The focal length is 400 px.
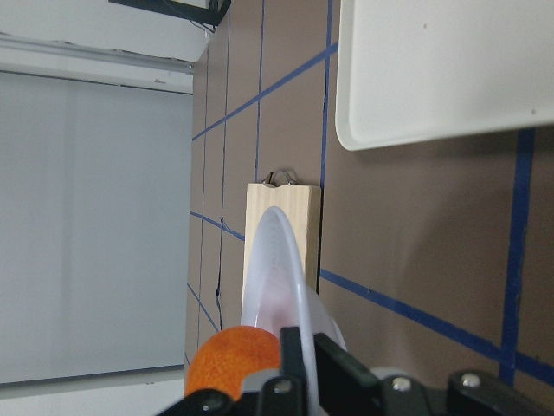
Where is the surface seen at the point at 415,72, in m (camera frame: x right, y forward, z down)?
(0.101, 0.298, -0.100)

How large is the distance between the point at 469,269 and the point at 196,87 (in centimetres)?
110.4

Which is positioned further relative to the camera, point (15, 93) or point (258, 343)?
point (15, 93)

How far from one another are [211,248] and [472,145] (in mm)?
784

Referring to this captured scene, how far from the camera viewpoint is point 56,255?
2.08 m

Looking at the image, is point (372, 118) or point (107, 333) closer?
point (372, 118)

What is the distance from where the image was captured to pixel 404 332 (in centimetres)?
30.7

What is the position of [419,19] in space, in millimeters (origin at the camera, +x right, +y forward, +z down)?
(104, 296, -139)

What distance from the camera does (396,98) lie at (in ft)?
1.04

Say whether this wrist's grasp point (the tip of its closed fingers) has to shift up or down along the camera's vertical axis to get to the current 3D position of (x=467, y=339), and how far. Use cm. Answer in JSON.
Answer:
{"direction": "down", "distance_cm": 2.4}

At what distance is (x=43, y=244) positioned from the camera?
205.7 cm

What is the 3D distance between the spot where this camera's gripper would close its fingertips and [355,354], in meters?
0.23

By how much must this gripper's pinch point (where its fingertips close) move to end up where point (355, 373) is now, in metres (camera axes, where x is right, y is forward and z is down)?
(0.011, -0.042, -0.009)

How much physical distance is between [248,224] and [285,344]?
0.50 metres

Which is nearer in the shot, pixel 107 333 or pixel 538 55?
pixel 538 55

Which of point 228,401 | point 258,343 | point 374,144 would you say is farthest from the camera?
point 374,144

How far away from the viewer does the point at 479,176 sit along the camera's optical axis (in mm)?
247

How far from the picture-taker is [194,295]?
116.7 cm

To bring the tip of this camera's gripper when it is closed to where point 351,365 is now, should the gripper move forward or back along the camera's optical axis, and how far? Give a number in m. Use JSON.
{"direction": "back", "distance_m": 0.036}

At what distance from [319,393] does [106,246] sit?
2.24 m

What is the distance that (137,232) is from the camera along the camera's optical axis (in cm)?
221.8

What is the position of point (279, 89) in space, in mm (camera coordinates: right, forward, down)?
(0, 575, -169)

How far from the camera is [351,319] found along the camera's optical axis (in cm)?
37.7

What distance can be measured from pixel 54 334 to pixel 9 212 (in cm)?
65.8

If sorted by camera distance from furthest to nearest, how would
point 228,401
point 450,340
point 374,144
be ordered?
point 374,144 → point 450,340 → point 228,401

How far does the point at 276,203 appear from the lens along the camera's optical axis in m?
0.53

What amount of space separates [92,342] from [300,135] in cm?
209.3
